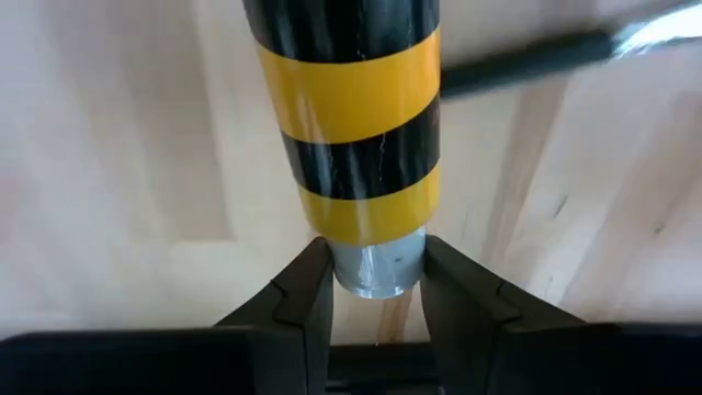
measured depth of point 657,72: 13.5 cm
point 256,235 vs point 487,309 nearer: point 487,309
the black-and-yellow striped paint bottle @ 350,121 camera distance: 6.1 cm
